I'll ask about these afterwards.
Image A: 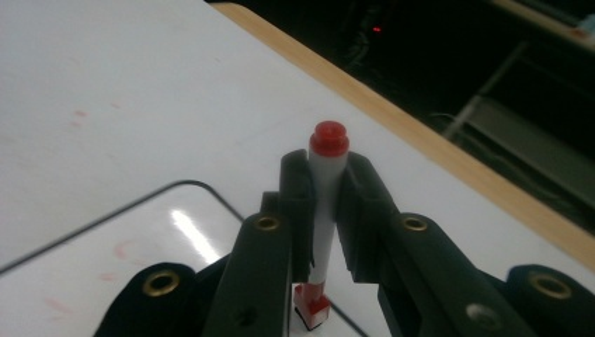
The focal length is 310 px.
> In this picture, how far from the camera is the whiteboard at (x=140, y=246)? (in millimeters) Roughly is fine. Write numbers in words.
One hundred sixty-three millimetres.
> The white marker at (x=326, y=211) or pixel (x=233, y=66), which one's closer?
The white marker at (x=326, y=211).
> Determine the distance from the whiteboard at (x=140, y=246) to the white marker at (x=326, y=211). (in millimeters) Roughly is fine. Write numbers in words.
One hundred seventeen millimetres.
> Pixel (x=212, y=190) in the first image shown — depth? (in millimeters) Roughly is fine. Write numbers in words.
Two hundred one millimetres.
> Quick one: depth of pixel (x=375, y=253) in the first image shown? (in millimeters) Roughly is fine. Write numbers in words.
Seventy-nine millimetres.
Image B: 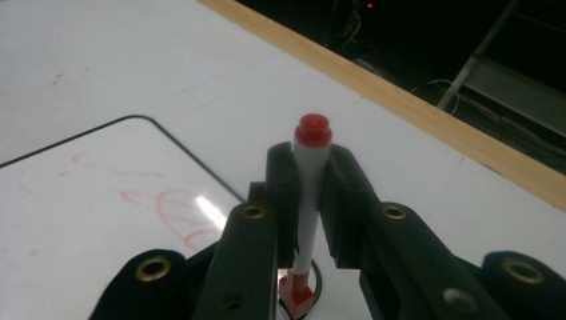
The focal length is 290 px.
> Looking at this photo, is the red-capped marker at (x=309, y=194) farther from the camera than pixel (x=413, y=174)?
No.
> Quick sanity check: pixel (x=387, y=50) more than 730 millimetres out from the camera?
Yes.
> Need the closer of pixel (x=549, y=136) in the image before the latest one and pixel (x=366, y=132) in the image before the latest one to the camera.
Pixel (x=366, y=132) in the image before the latest one.
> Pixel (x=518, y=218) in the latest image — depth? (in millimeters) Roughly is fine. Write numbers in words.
Two hundred thirty-eight millimetres.
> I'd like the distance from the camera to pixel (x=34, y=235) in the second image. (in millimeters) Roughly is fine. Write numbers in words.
One hundred sixty-four millimetres.
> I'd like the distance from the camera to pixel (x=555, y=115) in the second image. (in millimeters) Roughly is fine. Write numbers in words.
One thousand two hundred ten millimetres.
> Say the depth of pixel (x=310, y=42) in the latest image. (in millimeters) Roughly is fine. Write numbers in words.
Four hundred fifty-four millimetres.
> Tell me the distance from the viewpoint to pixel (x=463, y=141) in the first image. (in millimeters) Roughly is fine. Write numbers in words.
One thousand four hundred eighty-four millimetres.
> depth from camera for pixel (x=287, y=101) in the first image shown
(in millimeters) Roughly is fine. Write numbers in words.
Three hundred seven millimetres.
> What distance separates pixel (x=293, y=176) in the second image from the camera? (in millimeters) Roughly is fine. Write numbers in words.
Eighty-six millimetres.
